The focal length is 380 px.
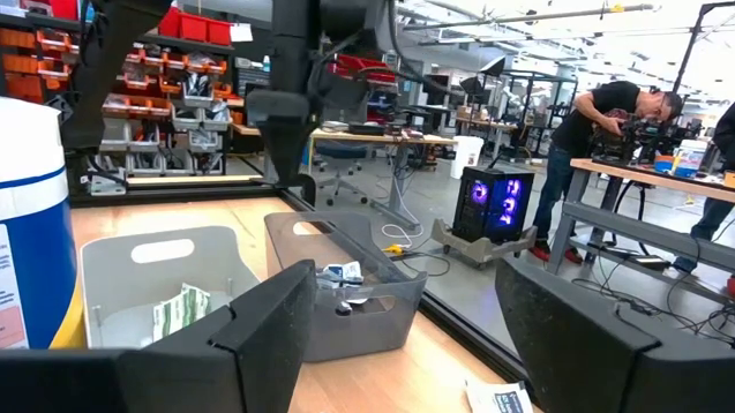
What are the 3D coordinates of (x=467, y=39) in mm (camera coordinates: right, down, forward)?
(1260, -2093, 4660)

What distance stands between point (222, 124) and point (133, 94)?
522 mm

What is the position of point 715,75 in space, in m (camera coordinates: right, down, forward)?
(2.940, -1.105, 3.113)

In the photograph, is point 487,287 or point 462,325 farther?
point 487,287

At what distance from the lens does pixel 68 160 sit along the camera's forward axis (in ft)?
1.98

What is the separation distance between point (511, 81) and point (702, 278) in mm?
2956

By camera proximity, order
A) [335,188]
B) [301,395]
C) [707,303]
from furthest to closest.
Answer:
[335,188]
[707,303]
[301,395]

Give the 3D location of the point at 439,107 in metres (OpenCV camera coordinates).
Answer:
(0.760, -1.048, 3.957)

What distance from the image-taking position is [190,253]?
416 mm

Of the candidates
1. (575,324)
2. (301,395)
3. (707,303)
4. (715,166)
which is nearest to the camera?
(575,324)

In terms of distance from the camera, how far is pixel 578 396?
2.77 inches

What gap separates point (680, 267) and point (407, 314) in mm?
2568

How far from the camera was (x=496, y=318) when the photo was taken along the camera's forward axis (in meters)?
1.85

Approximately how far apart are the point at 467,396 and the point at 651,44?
5.21m

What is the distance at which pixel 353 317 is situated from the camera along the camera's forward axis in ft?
1.11

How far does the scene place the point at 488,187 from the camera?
2233 mm

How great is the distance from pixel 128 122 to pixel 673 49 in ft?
16.82

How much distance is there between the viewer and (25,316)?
20.1cm

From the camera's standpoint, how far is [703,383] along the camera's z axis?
0.05 m

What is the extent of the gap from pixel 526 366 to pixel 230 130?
8.069 ft

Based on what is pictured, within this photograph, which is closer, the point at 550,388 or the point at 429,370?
the point at 550,388

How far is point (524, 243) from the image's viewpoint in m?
2.49

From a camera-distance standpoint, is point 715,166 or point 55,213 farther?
point 715,166
